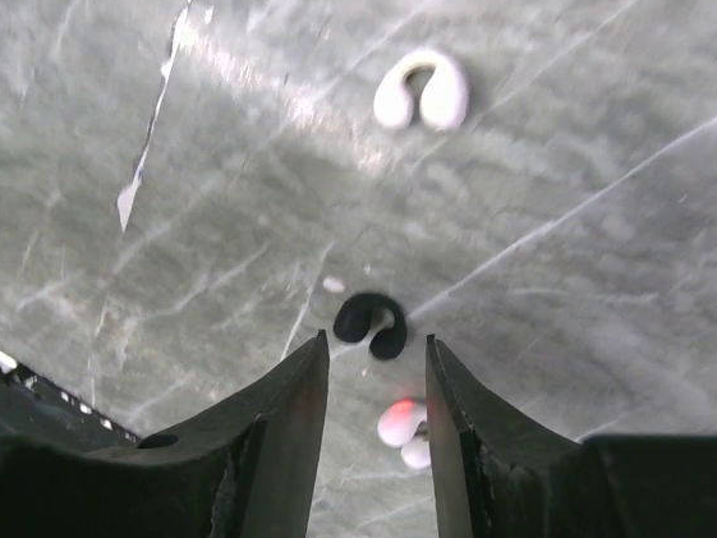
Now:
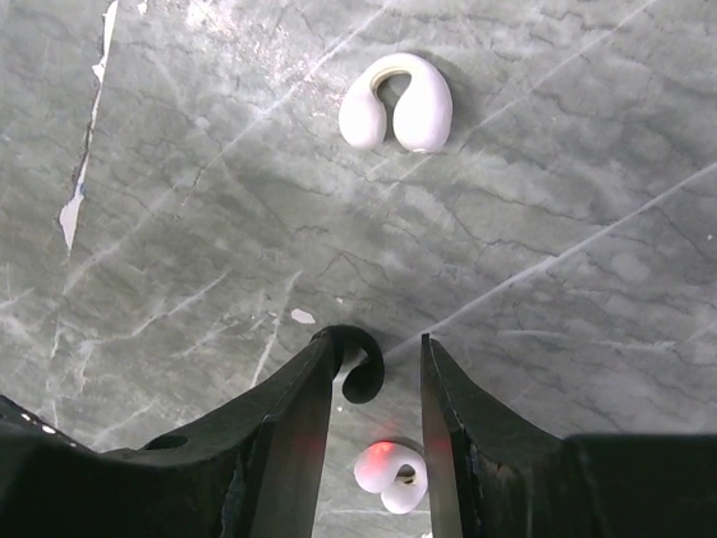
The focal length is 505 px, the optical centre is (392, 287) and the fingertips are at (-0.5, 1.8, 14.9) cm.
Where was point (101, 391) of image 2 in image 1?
[140, 367]
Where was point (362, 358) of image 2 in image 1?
[387, 320]
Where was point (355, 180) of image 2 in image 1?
[384, 159]
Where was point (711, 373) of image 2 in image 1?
[690, 321]
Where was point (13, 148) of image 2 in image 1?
[81, 140]
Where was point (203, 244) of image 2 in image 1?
[247, 221]
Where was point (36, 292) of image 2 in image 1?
[88, 272]
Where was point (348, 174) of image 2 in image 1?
[378, 154]
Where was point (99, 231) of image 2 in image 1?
[152, 213]
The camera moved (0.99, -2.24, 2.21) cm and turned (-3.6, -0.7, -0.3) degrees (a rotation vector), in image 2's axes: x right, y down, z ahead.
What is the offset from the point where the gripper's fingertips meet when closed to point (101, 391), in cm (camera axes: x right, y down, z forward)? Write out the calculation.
Match in image 1: (140, 367)
Lens distortion: small
Without the rotation = (140, 367) rotated by (3.6, 0.7, 0.3) degrees = (149, 333)
Shift in y = 333 - 391 = -58 px
Pixels from centre = 333 - 287 = 46 px
Depth = (focal length * move down - pixels from centre * move ahead) / shift = (505 * (-2.24) - 46 * 2.21) / (-58) = (-1131.2 - 101.66) / (-58) = -1232.86 / (-58) = 21.3 cm
Right of the camera: about -12.5 cm
Down from the camera: about 4.4 cm
From the fingertips = (right, down, depth) - fingertips = (-12.5, 4.4, 21.3) - (-0.5, 1.8, 14.9) = (-12.0, 2.6, 6.4) cm
Would the fingertips close on that exact spot? no
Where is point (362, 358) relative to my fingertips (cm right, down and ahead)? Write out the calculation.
Match in image 1: (387, 320)
Lens distortion: small
Without the rotation = (387, 320) rotated by (3.6, 0.7, 0.3) degrees = (393, 288)
Shift in y = 288 - 358 = -70 px
Pixels from centre = 288 - 287 = 1 px
Depth = (focal length * move down - pixels from centre * move ahead) / shift = (505 * (-2.24) - 1 * 2.21) / (-70) = (-1131.2 - 2.21) / (-70) = -1133.41 / (-70) = 16.2 cm
Right of the camera = (x - centre x) * depth / focal length = (362 - 392) * 16.2 / 505 = -1.0 cm
Down from the camera = (y - centre y) * depth / focal length = (358 - 287) * 16.2 / 505 = 2.3 cm
From the fingertips = (right, down, depth) - fingertips = (-1.0, 2.3, 16.2) - (-0.5, 1.8, 14.9) = (-0.5, 0.5, 1.3) cm
Would the fingertips close on that exact spot? maybe
